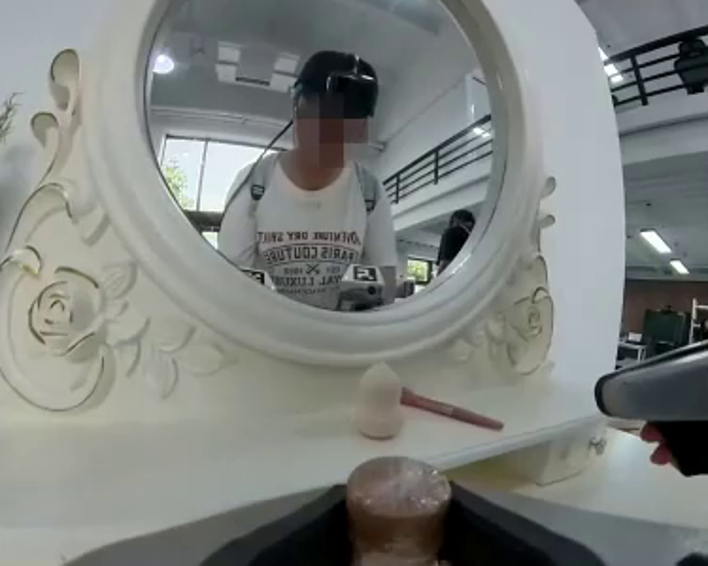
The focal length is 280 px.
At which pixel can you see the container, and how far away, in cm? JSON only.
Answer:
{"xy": [399, 508], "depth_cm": 6.4}

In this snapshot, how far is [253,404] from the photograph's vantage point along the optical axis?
0.772 ft

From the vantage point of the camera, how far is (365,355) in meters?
0.263

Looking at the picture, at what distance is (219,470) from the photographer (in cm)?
15.2

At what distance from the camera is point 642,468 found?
22.5 centimetres

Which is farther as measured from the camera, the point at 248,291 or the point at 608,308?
the point at 608,308

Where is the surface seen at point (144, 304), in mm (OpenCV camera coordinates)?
(-171, 11, 210)

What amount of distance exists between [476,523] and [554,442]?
0.915ft

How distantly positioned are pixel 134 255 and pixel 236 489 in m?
0.188

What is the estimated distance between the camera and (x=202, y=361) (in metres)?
0.224

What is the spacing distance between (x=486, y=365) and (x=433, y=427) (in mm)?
159

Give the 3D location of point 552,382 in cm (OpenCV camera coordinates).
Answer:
(32.0, 14.9, 37.5)

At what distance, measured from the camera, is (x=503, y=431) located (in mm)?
208

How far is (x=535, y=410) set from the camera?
25.6 cm

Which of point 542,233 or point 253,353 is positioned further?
point 542,233

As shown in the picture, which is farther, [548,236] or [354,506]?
[548,236]

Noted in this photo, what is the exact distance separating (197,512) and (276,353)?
0.138m

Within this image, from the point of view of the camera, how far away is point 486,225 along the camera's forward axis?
0.373 metres
